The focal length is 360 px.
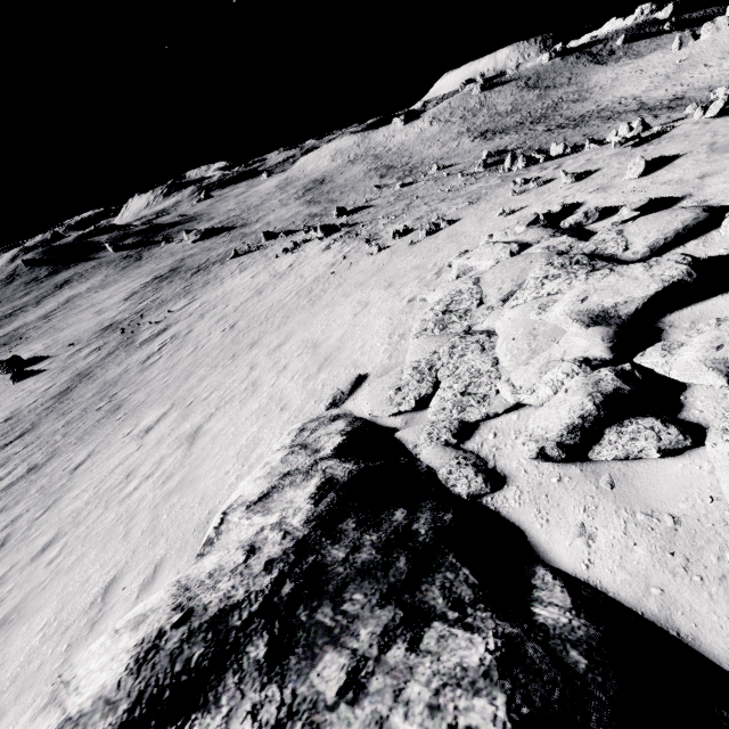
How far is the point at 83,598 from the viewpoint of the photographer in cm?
679

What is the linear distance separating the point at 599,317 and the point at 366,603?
13.5 feet

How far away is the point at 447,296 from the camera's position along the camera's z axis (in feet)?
24.4

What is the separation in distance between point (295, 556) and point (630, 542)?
2.72 m

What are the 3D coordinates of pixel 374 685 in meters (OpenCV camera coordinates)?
(0.06, 1.89, 2.15)

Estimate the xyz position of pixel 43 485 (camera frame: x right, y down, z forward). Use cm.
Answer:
(-1083, 410, 1231)

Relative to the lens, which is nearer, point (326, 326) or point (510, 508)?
point (510, 508)

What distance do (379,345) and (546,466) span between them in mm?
5111

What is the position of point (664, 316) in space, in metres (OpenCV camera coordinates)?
(3.54, -0.57, 4.30)

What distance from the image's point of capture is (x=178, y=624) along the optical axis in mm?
2750

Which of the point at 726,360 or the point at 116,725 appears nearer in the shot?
the point at 116,725

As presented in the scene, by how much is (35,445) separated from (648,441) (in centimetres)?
2112

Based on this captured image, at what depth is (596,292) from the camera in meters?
4.61

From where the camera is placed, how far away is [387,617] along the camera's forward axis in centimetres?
261

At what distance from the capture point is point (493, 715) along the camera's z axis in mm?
1844

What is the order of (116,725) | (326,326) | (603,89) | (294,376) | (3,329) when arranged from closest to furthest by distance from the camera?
1. (116,725)
2. (294,376)
3. (326,326)
4. (3,329)
5. (603,89)

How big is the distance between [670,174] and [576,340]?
19.7ft

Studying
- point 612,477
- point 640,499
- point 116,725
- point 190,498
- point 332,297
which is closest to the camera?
point 116,725

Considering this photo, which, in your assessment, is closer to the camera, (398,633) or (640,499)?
(398,633)

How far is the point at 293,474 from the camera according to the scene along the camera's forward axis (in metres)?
4.66

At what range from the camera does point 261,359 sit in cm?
1248

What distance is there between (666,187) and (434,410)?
21.9ft

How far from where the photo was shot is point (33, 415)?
19.3m
